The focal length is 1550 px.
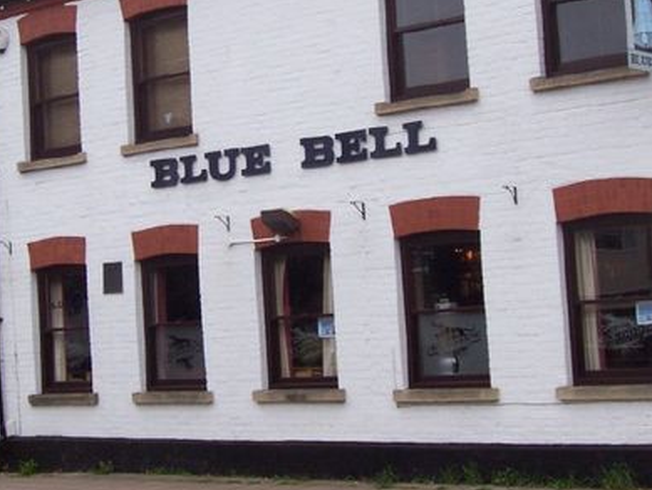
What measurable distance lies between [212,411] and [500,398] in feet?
13.5

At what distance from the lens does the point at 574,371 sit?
1548 centimetres

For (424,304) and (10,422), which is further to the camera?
(10,422)

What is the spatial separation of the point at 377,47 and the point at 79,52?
4.82 metres

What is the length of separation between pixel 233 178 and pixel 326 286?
1746 mm

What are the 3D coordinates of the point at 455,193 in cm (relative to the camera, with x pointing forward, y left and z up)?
(1626, -135, 54)

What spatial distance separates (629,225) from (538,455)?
247 cm

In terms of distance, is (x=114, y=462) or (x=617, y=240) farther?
(x=114, y=462)

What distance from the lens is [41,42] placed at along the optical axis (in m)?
20.5

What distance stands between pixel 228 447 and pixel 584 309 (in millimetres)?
4961

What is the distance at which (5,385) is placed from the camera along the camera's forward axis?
68.3 ft

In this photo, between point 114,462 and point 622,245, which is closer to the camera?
point 622,245

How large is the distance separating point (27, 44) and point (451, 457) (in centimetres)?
838

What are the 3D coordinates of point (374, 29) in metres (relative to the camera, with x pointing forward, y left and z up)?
(16.93, -0.53, 2.36)

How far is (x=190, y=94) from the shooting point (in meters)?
18.9

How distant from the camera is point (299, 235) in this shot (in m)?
17.6

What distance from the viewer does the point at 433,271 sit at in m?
16.7

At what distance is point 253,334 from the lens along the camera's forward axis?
59.2 ft

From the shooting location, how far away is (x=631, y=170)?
49.1 feet

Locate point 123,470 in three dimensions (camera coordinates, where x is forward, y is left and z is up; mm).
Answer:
(19509, 2544, -2825)

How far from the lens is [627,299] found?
1525 cm
